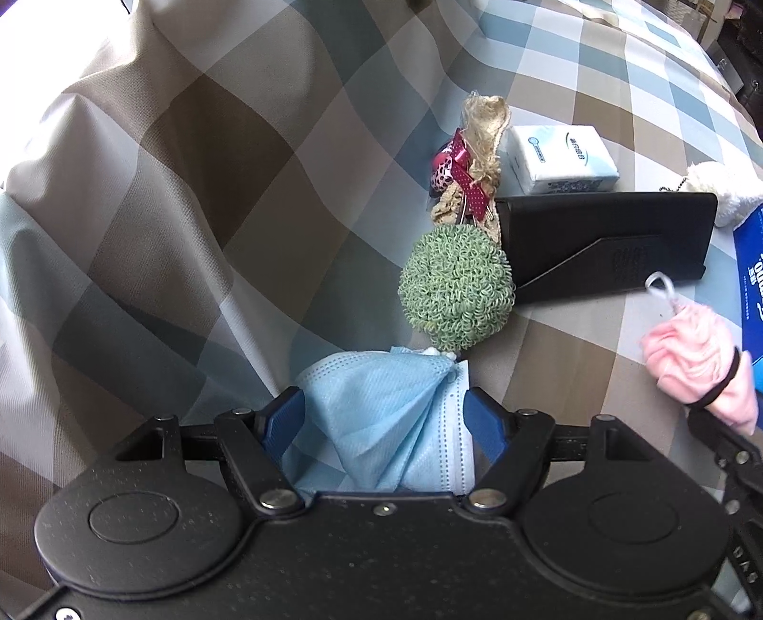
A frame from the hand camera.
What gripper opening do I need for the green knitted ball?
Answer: ~5.9 cm.
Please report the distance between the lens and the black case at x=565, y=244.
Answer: ~17.2 cm.
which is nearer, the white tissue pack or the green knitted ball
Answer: The green knitted ball.
